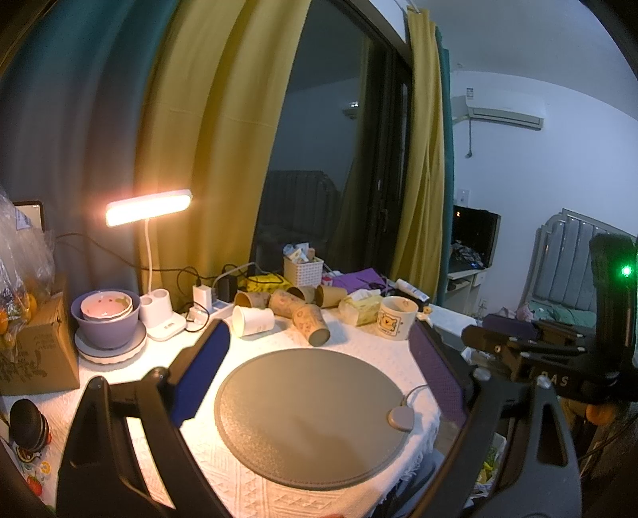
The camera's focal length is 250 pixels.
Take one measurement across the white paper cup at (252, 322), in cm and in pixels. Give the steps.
Real span: about 6.5 cm
Edge pixels: (252, 307), (252, 336)
Span in the image = 336 - 307 = 29 px
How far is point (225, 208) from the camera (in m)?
0.57
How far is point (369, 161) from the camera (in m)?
1.32
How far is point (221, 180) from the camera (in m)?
0.54
